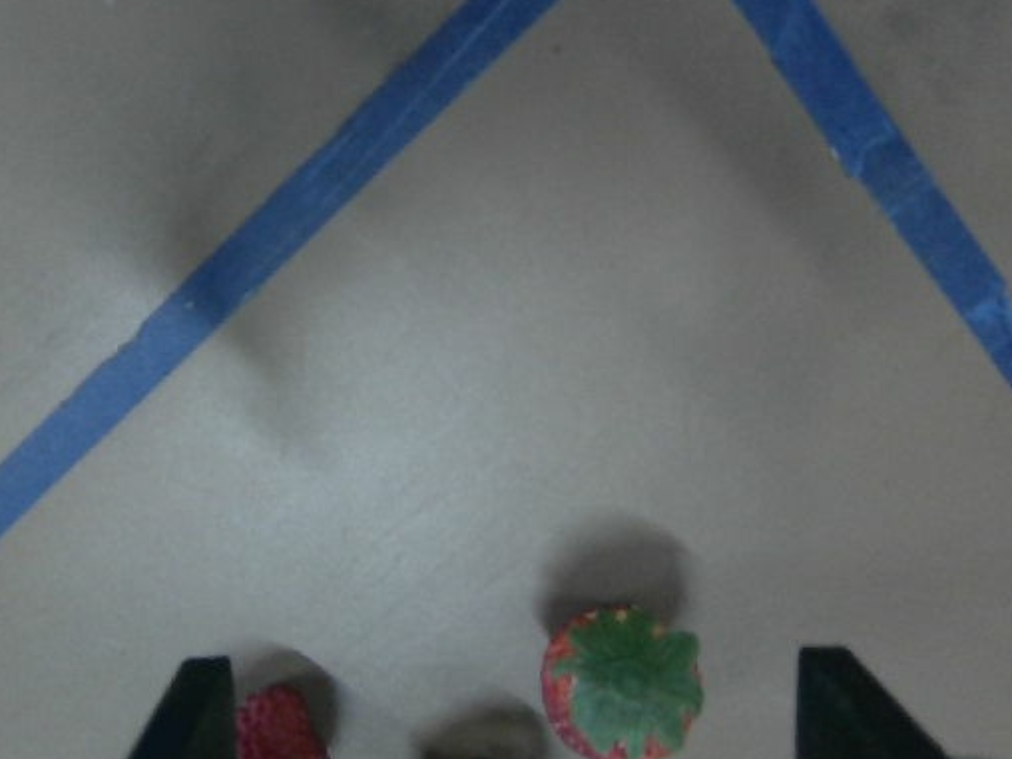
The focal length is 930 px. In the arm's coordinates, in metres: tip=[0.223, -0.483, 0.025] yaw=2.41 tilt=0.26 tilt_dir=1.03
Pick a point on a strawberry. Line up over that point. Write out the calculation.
Strawberry: pixel (620, 684)
Where the gripper would land: (492, 570)
Offset right in the image ~ 0.021 m
Offset up in the image ~ -0.010 m
Image right, in the arm's axes = (cos(yaw), sin(yaw)) = (cos(2.41), sin(2.41)) = (-0.744, 0.668)
Image up, in the arm's axes = (-sin(yaw), cos(yaw)) = (-0.668, -0.744)
Move = offset right * image right + offset up * image up = 0.021 * (-0.744, 0.668) + (-0.010) * (-0.668, -0.744) = (-0.009, 0.021) m
Target = tip + move = (0.223, -0.483) + (-0.009, 0.021) = (0.214, -0.462) m
Length of the move = sqrt((-0.009)**2 + 0.021**2) = 0.023 m
Lined up to begin with (within 0.02 m)? 0.023 >= 0.02, so no
